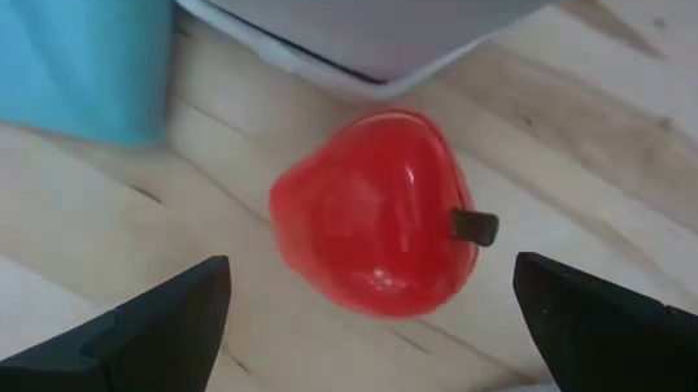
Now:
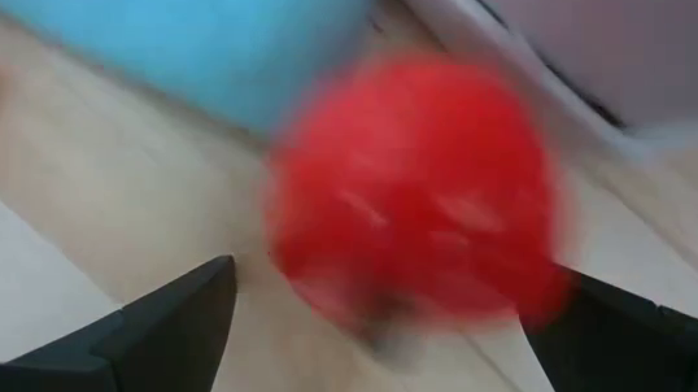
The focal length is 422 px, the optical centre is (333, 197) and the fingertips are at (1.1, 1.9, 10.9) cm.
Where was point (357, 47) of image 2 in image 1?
[172, 56]
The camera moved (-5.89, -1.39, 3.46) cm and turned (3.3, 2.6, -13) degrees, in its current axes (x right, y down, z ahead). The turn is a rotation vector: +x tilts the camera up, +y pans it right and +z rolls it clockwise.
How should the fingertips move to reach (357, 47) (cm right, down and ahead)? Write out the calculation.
Same point in image 1: (172, 56)
Lens distortion: small
With the camera's turn undone = (172, 56) rotated by (-3.3, -2.6, 13) degrees = (187, 46)
Parallax in x = 187 - 357 = -170 px
Pixels from centre = 187 - 333 = -146 px
Depth = (focal length * move right - pixels from centre * move ahead) / parallax = (422 * (-5.89) - (-146) * 3.46) / (-170) = (-2485.58 - (-505.16)) / (-170) = -1980.42 / (-170) = 11.6 cm
Right of the camera = (x - centre x) * depth / focal length = (357 - 333) * 11.6 / 422 = 0.7 cm
Down from the camera = (y - centre y) * depth / focal length = (47 - 197) * 11.6 / 422 = -4.1 cm
Offset = (right, down, depth) - fingertips = (0.7, -4.1, 11.6) - (1.1, 1.9, 10.9) = (-0.4, -6.0, 0.7) cm
Would closing now pinch that exact spot? no
